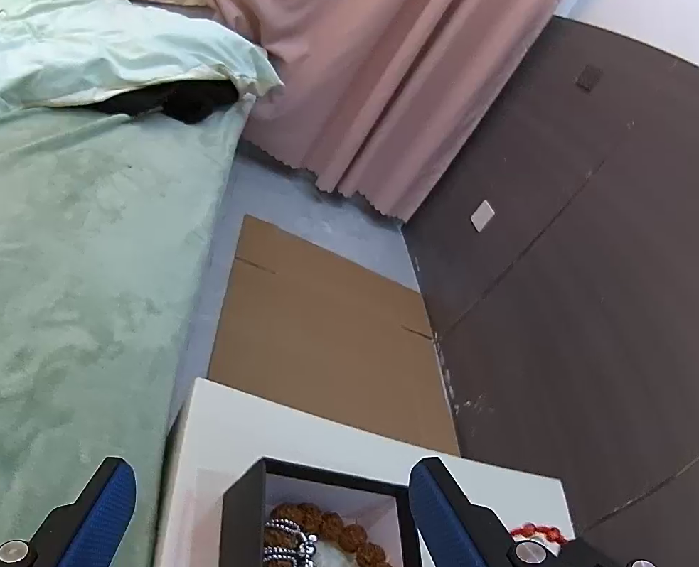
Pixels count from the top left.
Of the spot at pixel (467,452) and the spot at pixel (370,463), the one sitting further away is the spot at pixel (467,452).
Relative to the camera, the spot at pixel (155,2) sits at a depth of 1.23 meters.
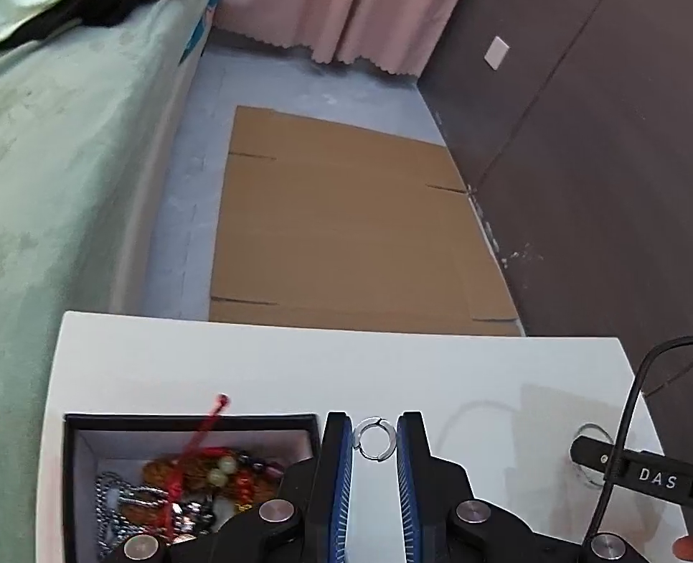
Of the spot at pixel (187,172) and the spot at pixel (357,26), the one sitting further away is the spot at pixel (357,26).
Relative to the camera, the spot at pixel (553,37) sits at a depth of 0.90 meters.
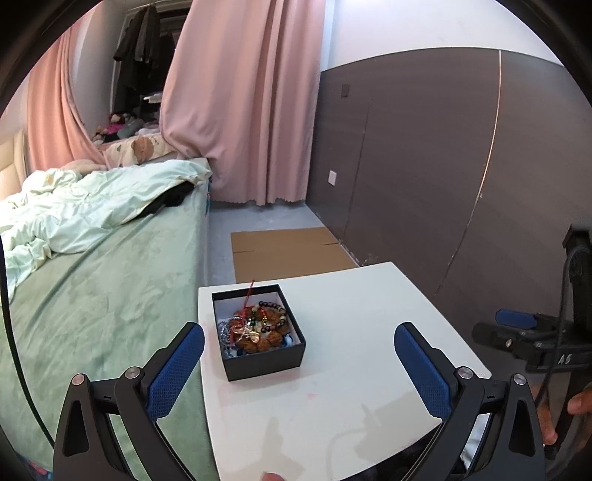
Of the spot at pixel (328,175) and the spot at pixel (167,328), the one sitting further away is the spot at pixel (328,175).
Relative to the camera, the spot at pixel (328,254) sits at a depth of 1.35 meters.
